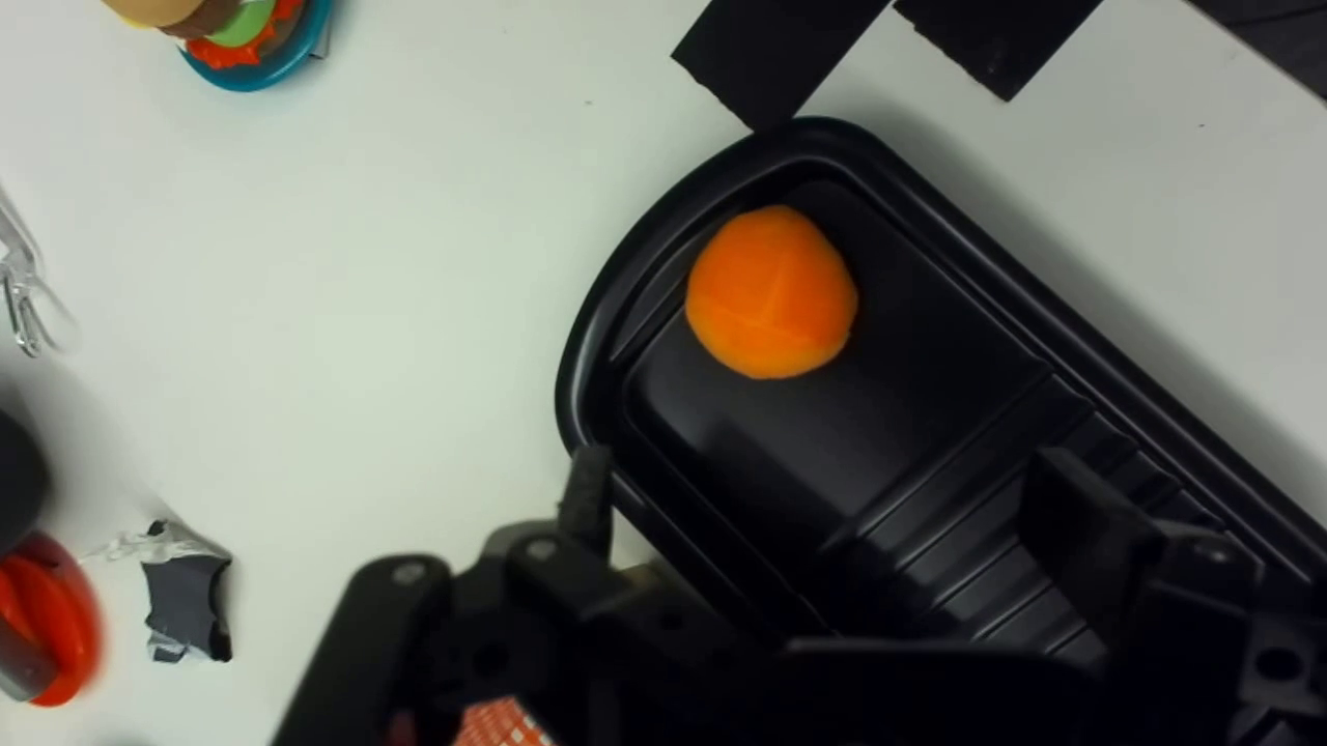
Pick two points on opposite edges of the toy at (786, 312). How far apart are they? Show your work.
Actual size ≈ 5.7 cm
Opposite edges: (712, 238), (833, 359)
Size in pixels = sqrt((833 - 712)^2 + (359 - 238)^2) = 171 px
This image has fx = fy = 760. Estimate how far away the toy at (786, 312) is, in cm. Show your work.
Distance from the camera = focal length * actual size / size in pixels = 760 * 5.7 / 171 = 25.3 cm
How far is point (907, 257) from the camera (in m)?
0.266
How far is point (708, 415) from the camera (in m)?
0.298
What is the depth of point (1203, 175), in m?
0.239
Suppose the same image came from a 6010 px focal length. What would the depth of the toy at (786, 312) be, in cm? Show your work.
Distance from the camera = focal length * actual size / size in pixels = 6010 * 5.7 / 171 = 200.3 cm
